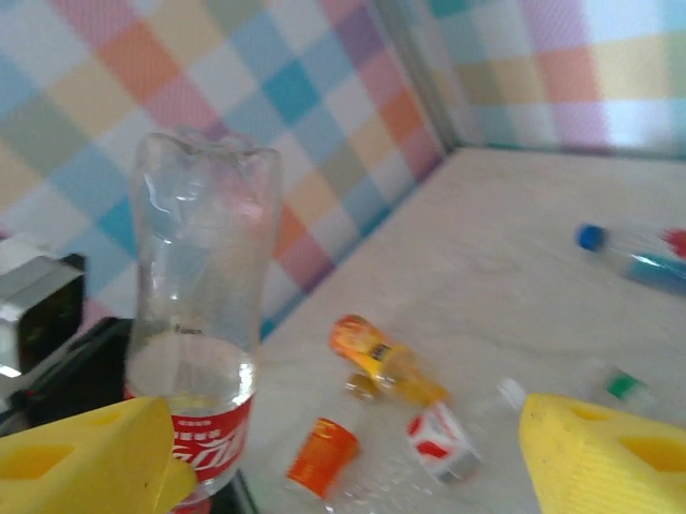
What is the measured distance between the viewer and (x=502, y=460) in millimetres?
415

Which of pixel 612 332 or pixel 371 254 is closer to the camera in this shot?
pixel 612 332

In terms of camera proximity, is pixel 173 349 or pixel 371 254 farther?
pixel 371 254

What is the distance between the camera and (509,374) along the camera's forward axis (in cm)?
47.6

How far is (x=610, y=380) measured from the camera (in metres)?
0.371

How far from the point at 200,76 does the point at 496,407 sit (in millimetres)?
634

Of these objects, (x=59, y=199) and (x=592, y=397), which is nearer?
(x=592, y=397)

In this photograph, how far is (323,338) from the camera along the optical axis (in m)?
0.692

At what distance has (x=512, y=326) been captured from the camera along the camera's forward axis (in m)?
0.517

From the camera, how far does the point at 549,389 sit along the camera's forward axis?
1.444 ft

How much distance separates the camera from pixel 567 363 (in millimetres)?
449

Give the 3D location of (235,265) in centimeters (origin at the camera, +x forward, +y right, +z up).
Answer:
(17.5, -4.3, -0.3)

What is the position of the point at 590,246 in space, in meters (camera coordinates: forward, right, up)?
(0.503, 0.303, 0.014)

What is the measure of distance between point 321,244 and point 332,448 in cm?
46.1

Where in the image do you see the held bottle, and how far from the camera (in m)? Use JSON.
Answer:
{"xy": [199, 321], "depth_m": 0.185}

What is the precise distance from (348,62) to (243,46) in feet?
0.654

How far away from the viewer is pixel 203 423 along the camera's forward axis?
0.192 metres

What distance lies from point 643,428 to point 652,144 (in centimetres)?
68.5
